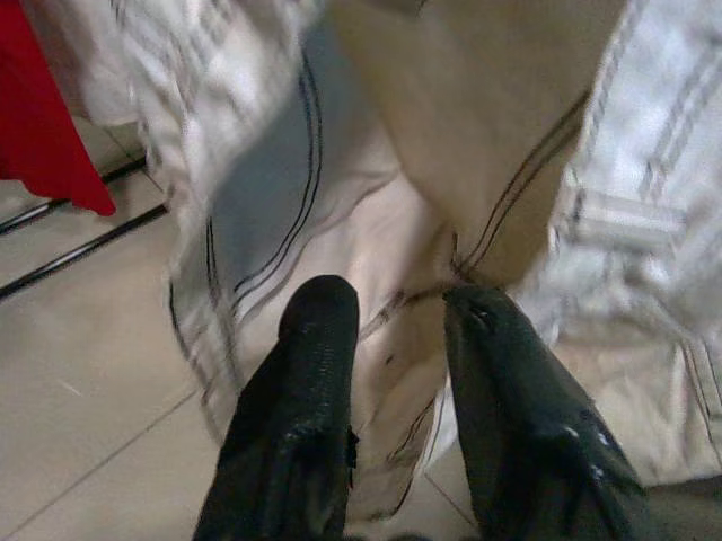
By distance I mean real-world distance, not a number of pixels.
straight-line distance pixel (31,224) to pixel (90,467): 504 mm
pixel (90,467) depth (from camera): 694 mm
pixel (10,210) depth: 902 mm
